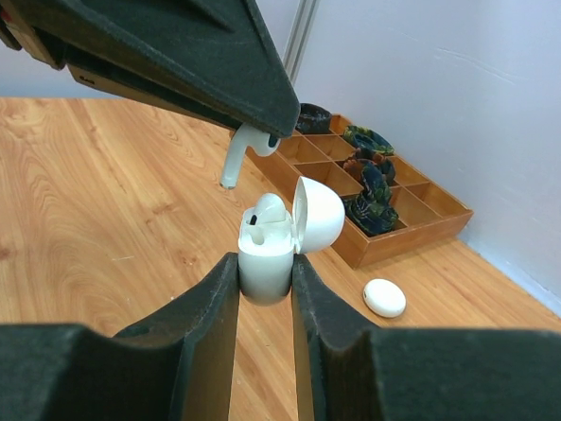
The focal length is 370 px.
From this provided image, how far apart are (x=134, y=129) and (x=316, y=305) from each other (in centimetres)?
58.0

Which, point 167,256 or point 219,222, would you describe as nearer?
point 167,256

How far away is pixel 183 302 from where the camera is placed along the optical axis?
0.307ft

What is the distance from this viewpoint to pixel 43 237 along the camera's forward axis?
1.214 ft

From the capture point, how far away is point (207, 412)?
3.23 inches

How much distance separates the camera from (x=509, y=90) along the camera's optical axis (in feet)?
1.770

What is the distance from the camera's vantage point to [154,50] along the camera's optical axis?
0.328ft

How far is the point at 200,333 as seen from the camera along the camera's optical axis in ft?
0.243

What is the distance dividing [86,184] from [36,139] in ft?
0.401

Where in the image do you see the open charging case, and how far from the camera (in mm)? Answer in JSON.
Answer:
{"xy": [266, 254], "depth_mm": 125}

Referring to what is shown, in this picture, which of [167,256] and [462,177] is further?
[462,177]

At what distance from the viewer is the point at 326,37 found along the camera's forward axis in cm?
79.0

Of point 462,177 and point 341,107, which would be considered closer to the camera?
point 462,177

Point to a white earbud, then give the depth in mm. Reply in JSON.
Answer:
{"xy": [236, 160], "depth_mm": 137}

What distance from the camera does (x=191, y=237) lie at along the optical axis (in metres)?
0.431

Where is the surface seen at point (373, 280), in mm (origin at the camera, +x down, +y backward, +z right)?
(83, -433, 110)

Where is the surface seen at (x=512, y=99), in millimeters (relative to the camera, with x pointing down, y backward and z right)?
(-163, -539, 343)

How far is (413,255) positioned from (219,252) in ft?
0.934

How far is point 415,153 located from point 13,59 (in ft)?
2.233
